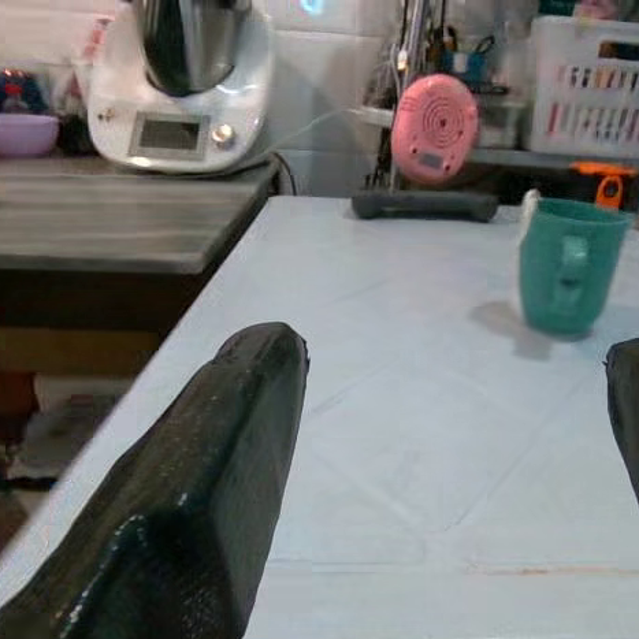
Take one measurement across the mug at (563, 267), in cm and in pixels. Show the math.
Real span ≈ 6.8 cm
Edge pixels: (519, 259), (612, 277)
Span in pixels = √((612 - 519)² + (277 - 259)²) = 95 px
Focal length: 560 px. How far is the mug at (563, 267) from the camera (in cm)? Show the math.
Distance = focal length · real span / span in pixels = 560 · 6.8 / 95 = 40.1 cm
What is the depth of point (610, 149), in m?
0.85
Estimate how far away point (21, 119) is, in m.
0.99
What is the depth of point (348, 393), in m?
0.33
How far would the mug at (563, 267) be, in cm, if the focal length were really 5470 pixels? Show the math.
Distance = focal length · real span / span in pixels = 5470 · 6.8 / 95 = 391.5 cm
